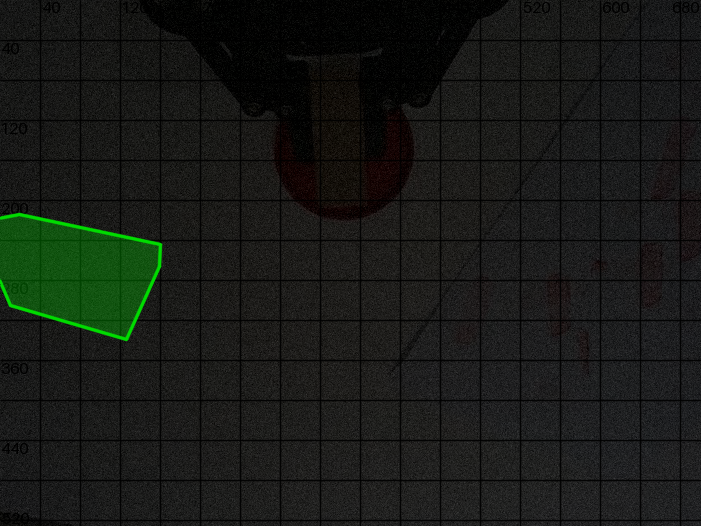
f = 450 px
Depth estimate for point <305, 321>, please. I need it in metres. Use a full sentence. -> From the viewpoint of this photo, point <305, 321> is 0.249 meters away.
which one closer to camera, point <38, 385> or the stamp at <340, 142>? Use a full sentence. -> Weighing point <38, 385> against the stamp at <340, 142> for camera distance, the nearer is the stamp at <340, 142>.
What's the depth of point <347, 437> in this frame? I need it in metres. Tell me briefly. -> Along the camera's viewing axis, point <347, 437> is 0.283 meters out.
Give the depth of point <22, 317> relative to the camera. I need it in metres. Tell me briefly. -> The photo places point <22, 317> at a depth of 0.233 meters.
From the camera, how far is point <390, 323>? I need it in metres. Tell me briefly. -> Measured from the camera, point <390, 323> is 0.254 meters away.
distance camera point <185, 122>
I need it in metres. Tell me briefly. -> The z-distance from the camera to point <185, 122> is 0.203 meters.
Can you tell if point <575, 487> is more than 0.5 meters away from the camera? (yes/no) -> no
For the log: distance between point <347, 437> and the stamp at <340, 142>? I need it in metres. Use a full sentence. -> The stamp at <340, 142> lies at a distance from point <347, 437> of about 0.199 meters.
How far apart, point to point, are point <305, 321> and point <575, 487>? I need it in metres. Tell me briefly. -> Between point <305, 321> and point <575, 487>, the distance is 0.240 meters.
